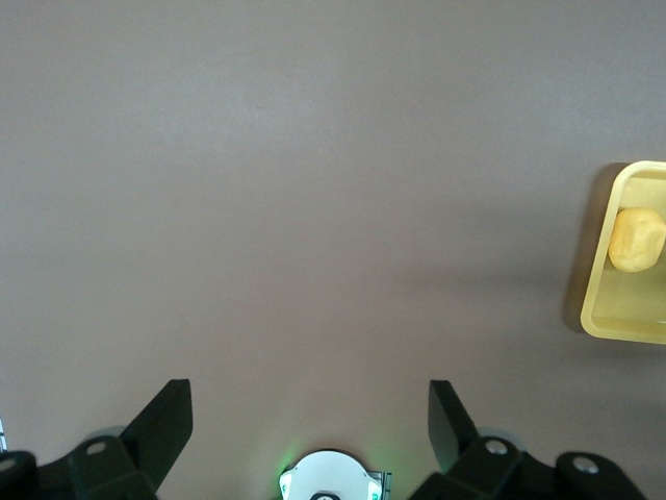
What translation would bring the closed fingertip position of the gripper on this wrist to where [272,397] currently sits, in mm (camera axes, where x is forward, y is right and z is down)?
(547, -103, 190)

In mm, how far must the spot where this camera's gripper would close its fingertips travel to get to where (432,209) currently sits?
484

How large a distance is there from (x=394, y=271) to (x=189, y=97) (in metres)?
0.408

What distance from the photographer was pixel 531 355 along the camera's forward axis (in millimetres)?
643

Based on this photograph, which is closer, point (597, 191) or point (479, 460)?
point (479, 460)

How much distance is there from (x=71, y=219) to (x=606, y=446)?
970 mm

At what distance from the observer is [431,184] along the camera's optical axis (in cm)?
59.6

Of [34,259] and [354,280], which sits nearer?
[354,280]

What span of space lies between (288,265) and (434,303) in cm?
24.0

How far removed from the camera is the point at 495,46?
1.781ft

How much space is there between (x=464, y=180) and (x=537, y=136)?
11.5 cm

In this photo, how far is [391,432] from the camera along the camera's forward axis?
2.307ft

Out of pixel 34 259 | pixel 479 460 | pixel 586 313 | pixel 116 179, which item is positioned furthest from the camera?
pixel 34 259

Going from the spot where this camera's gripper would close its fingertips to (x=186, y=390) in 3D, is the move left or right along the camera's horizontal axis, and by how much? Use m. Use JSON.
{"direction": "left", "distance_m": 0.044}

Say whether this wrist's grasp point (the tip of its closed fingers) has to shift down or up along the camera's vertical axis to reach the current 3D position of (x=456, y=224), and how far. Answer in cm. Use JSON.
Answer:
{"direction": "up", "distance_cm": 10.7}

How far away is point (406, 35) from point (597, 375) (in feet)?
1.955

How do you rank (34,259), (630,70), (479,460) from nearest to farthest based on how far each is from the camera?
1. (479,460)
2. (630,70)
3. (34,259)

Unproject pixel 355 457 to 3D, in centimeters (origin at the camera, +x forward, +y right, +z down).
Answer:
(72.4, 3.5, 36.7)

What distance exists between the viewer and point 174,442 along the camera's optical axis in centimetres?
13.6

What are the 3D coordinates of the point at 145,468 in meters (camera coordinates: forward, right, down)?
(0.117, -0.056, 0.063)

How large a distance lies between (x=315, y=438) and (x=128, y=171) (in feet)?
1.819

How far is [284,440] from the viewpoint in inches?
28.77

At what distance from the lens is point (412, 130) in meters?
0.580

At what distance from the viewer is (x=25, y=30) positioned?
0.599m

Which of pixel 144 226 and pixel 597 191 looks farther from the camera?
pixel 144 226

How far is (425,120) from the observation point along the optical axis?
0.575 m

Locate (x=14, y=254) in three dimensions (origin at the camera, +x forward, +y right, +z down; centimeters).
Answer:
(69.6, -56.1, 0.0)
